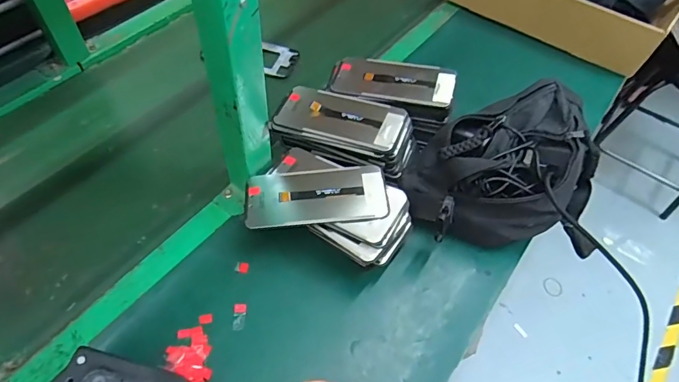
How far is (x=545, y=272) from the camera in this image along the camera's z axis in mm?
1389

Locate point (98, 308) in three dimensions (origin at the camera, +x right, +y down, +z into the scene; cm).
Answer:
(-26.3, 12.9, 46.3)

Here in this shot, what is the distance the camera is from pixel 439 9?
858mm

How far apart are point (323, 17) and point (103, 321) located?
64.4 cm

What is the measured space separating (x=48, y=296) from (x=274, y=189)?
0.926 feet

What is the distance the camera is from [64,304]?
47.4 centimetres

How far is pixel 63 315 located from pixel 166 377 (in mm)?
178

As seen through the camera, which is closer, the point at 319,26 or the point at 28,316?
the point at 28,316

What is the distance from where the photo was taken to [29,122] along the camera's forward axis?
63.1 centimetres

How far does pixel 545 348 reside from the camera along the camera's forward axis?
4.200 feet

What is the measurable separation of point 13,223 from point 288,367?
39.2 centimetres

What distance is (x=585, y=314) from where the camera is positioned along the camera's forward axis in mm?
1329

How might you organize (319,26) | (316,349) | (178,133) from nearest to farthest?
1. (316,349)
2. (178,133)
3. (319,26)

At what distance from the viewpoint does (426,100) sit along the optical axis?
0.56 m

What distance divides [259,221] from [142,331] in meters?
0.17

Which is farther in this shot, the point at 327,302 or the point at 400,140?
the point at 400,140

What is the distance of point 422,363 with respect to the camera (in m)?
0.46

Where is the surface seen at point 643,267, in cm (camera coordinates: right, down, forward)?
(95.2, 24.1, 142.1)

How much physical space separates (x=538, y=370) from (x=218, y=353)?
43.64 inches

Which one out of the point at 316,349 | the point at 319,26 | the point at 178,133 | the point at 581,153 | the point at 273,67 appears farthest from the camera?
the point at 319,26

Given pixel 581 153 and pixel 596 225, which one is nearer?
pixel 581 153

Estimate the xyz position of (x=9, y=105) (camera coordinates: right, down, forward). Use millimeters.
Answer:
(-504, -130, 646)

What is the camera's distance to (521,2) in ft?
2.55
